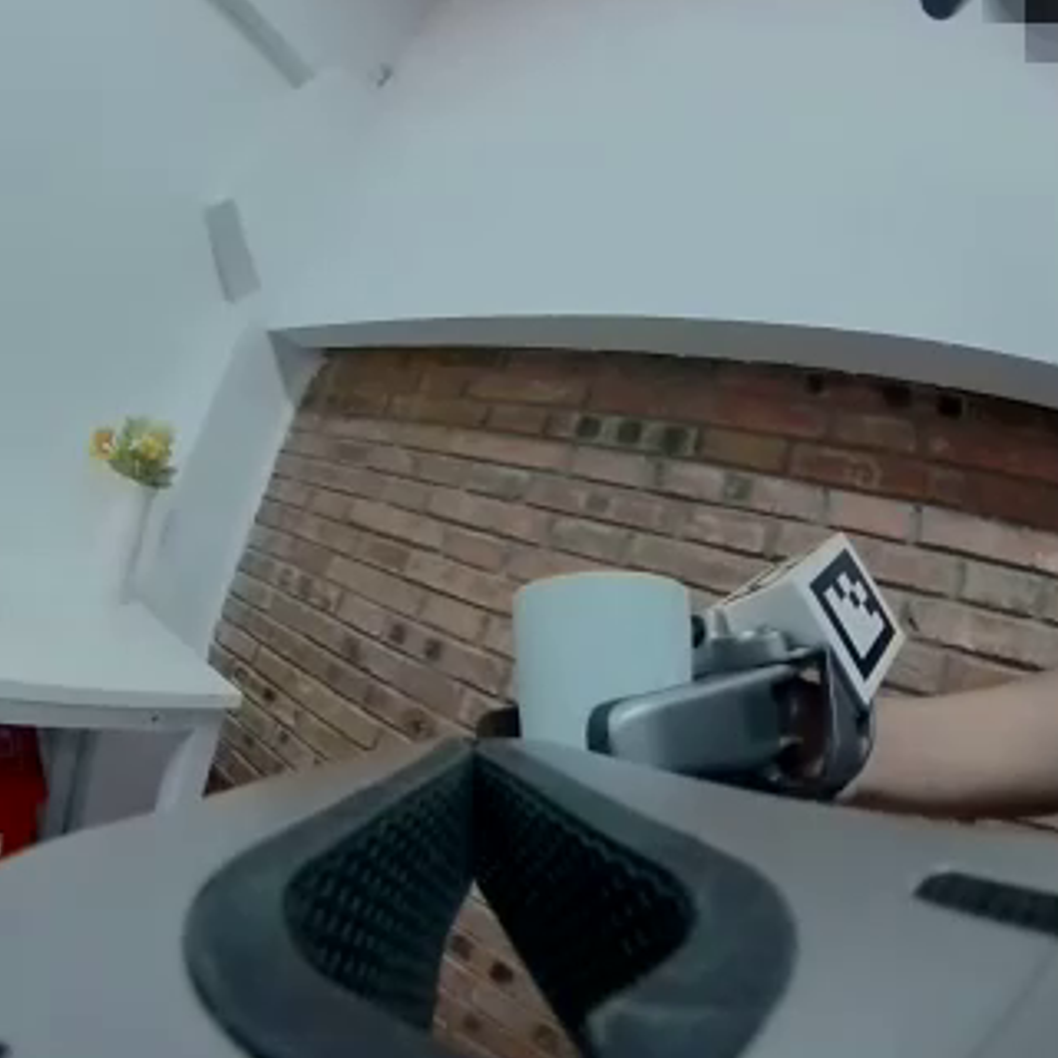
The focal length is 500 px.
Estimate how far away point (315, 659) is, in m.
0.901
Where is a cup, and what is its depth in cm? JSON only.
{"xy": [600, 656], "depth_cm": 17.6}
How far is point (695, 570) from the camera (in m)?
0.626
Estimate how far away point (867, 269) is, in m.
0.488
